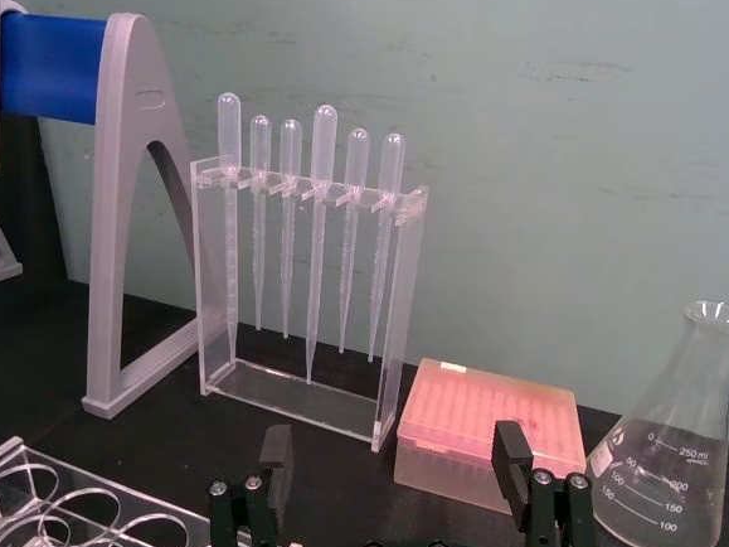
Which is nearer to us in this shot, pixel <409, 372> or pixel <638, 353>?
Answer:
pixel <409, 372>
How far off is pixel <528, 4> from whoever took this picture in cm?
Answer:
58.5 cm
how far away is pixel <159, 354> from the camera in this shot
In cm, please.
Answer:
42.8 cm
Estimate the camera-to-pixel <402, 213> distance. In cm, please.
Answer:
30.0 cm
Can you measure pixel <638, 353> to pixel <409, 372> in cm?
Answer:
41.3 cm
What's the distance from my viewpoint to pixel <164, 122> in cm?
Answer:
35.8 cm
